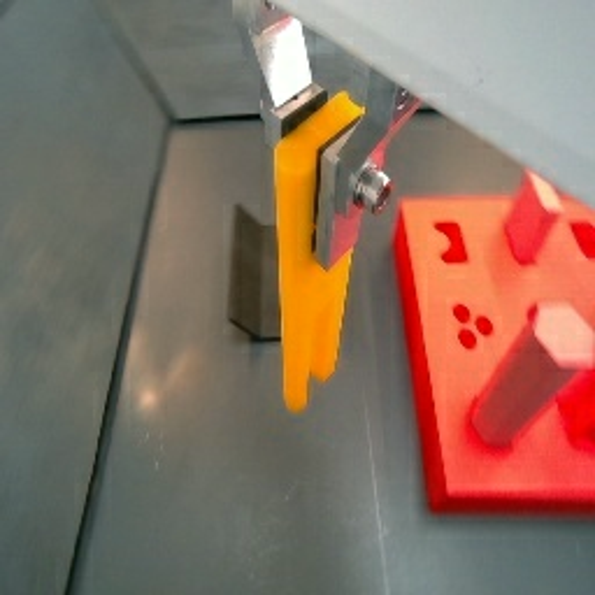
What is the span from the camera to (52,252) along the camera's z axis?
1.172 ft

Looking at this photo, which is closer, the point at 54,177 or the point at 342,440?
the point at 342,440

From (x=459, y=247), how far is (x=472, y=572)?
0.723 feet

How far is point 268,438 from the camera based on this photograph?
1.099ft

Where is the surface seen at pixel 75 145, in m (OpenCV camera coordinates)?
(-0.247, -0.133, 0.413)

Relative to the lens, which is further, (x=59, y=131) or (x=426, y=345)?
(x=59, y=131)

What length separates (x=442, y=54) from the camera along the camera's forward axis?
0.065 m

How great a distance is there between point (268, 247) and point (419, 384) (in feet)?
0.661

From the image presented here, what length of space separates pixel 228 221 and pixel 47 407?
244 millimetres

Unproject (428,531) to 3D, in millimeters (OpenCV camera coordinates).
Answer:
(113, 142, 296)

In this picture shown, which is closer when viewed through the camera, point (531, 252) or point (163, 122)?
point (531, 252)

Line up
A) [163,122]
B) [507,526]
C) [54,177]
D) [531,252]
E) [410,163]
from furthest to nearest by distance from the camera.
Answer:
1. [163,122]
2. [410,163]
3. [54,177]
4. [531,252]
5. [507,526]

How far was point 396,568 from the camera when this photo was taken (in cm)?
28.5

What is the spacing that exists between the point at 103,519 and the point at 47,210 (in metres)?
0.234

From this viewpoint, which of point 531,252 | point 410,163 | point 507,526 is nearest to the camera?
point 507,526

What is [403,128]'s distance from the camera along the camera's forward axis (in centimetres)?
52.4

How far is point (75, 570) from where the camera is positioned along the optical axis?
11.53 inches

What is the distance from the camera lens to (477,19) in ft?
0.193

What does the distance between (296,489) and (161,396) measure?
0.148 m

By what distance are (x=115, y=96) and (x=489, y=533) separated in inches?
21.98

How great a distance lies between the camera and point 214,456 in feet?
1.080

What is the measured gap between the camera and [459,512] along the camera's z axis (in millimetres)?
298

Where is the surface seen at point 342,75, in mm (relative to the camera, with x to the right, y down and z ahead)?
(76, -247, 531)
